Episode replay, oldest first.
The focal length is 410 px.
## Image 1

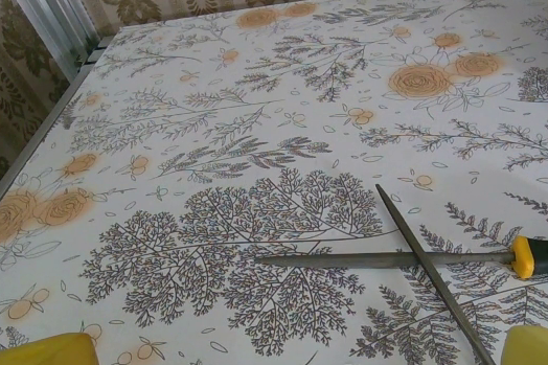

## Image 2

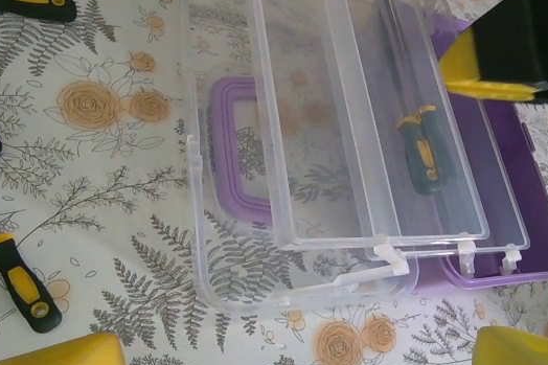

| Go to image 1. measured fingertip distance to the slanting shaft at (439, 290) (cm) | 9.6 |
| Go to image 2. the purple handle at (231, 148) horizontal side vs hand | left |
